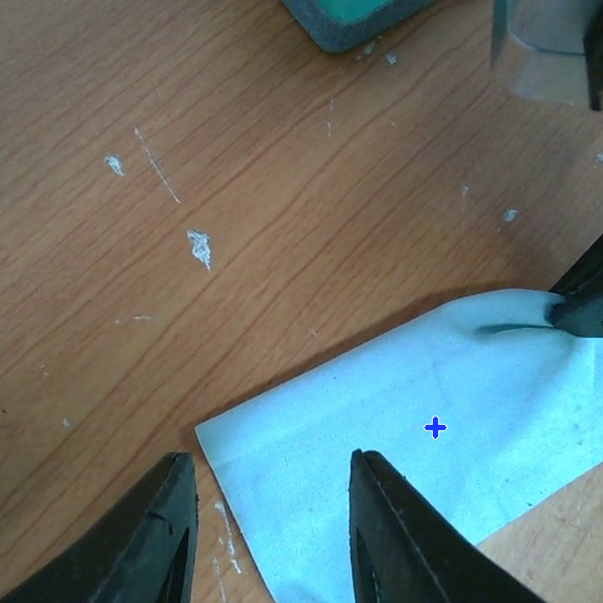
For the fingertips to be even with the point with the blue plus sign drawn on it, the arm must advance 5.2 cm.
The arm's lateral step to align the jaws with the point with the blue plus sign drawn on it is 5.1 cm to the right.
